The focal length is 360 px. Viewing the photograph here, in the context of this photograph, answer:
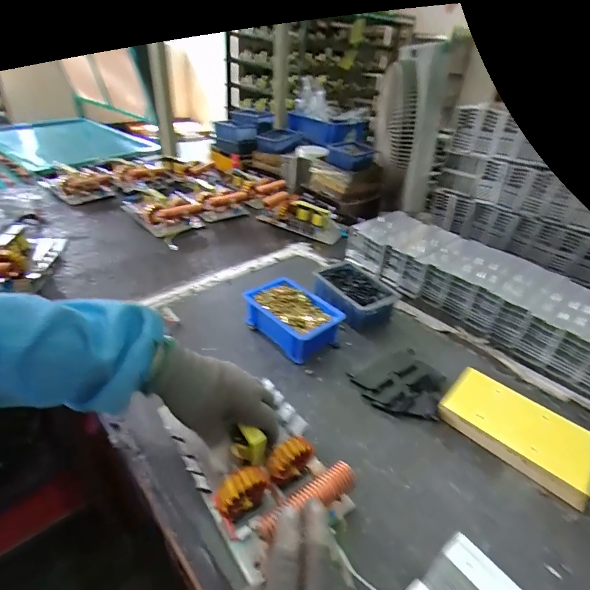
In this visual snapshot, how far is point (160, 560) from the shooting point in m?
0.92

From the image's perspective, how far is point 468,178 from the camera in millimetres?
984

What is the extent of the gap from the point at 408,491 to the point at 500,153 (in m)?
0.85

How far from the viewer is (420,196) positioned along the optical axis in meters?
1.04

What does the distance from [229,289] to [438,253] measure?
43.1 cm

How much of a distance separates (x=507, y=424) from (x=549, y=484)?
72mm

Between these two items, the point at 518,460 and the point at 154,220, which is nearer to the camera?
the point at 518,460

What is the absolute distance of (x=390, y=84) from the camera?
105.1cm

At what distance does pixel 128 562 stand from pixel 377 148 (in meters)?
1.32

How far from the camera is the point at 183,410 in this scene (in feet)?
1.14

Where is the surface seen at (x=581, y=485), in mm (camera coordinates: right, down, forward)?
(324, 214, 411)

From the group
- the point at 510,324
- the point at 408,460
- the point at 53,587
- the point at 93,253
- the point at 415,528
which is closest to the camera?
the point at 415,528

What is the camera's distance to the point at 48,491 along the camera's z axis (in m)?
0.80

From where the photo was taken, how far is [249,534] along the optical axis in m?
0.35

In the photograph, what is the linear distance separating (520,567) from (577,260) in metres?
0.74

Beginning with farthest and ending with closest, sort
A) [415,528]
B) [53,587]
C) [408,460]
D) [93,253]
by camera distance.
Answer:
[53,587] → [93,253] → [408,460] → [415,528]

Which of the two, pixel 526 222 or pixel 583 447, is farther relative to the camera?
pixel 526 222

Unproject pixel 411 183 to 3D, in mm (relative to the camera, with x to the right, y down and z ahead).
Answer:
(327, -312, 1022)

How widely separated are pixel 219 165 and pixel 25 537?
1.14 m

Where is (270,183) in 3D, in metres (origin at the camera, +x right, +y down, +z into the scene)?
(-0.073, -0.330, 1.074)

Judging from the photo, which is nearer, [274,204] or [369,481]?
[369,481]

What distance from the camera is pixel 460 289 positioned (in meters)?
0.67

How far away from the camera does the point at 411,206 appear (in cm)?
105.1
